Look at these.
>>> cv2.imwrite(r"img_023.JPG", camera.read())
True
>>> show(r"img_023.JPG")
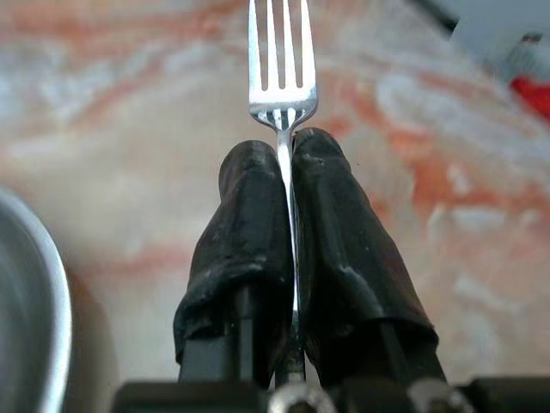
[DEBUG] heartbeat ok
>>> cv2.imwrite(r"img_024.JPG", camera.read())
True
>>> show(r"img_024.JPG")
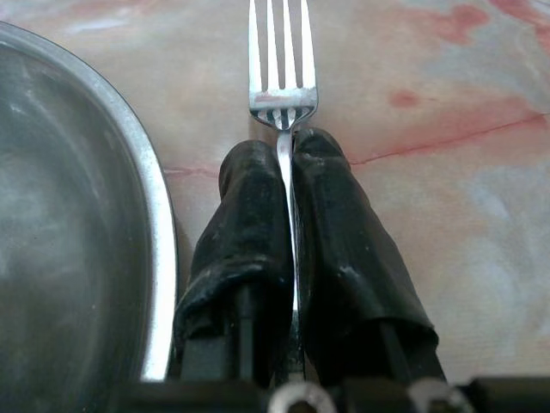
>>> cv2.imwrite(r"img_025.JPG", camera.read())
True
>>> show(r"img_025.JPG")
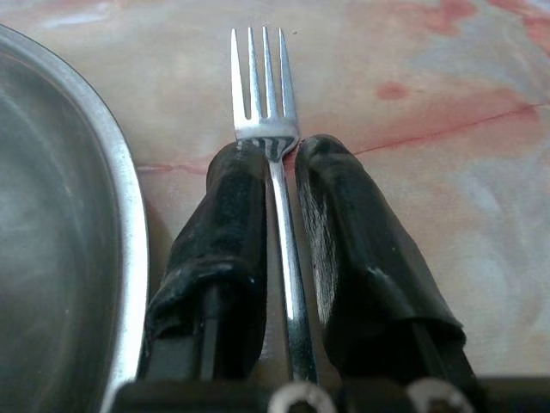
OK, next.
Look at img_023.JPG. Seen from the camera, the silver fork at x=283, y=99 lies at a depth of eleven centimetres.
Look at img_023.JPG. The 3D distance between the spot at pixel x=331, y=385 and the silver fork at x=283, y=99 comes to eight centimetres.
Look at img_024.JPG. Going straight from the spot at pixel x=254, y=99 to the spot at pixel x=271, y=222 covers seven centimetres.
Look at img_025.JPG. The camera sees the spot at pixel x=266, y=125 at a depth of thirteen centimetres.
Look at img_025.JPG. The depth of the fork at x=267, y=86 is thirteen centimetres.
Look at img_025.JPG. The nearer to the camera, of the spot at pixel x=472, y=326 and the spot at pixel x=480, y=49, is the spot at pixel x=472, y=326.
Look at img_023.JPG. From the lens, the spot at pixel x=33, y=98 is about twenty-one centimetres away.
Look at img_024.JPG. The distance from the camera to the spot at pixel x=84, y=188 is ten centimetres.
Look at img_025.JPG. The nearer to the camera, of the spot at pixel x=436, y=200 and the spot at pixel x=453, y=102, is the spot at pixel x=436, y=200.
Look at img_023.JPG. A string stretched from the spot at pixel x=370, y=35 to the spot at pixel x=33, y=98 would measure twenty-nine centimetres.
